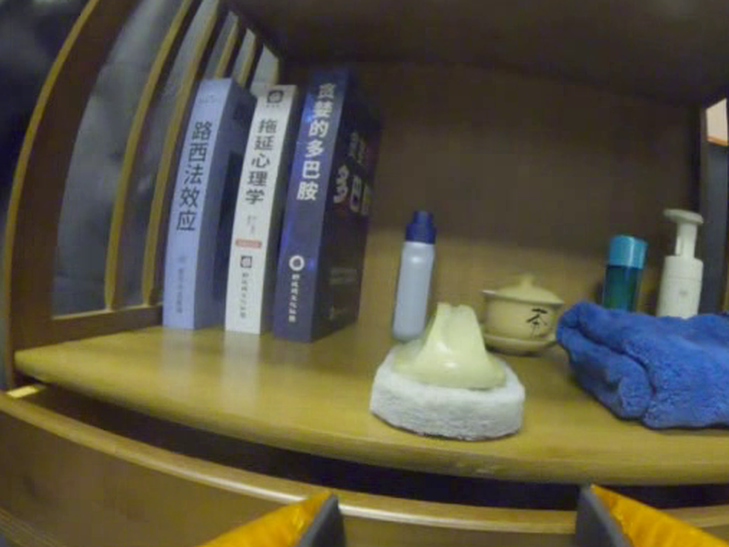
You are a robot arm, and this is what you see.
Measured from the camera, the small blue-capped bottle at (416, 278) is 44.2 centimetres away.
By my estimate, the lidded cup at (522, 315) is 40.5 centimetres from the camera.
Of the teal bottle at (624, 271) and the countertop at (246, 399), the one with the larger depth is the teal bottle.
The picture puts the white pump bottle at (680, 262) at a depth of 40.2 centimetres.
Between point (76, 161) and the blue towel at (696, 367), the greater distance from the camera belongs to point (76, 161).
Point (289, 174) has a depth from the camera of 40.9 centimetres.
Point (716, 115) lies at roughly 43.2 centimetres from the camera.
